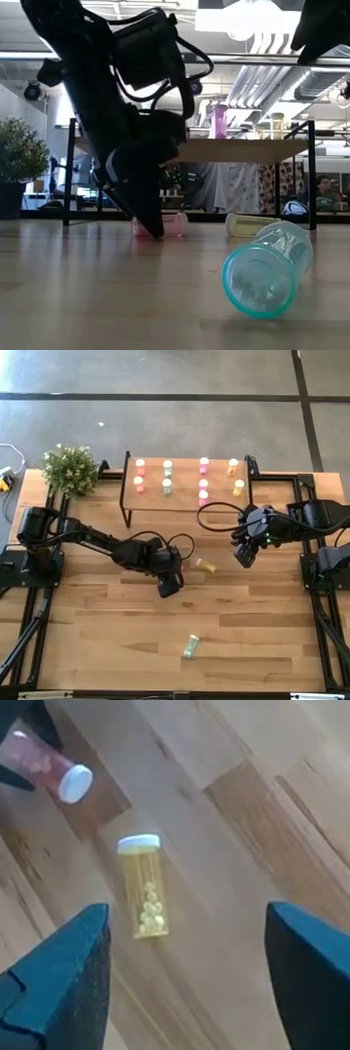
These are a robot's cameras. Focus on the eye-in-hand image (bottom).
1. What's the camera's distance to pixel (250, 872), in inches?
About 13.5 inches.
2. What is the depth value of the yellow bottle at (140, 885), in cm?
About 34.6 centimeters.
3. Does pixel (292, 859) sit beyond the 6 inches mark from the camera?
Yep.
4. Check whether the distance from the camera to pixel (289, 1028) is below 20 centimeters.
Yep.
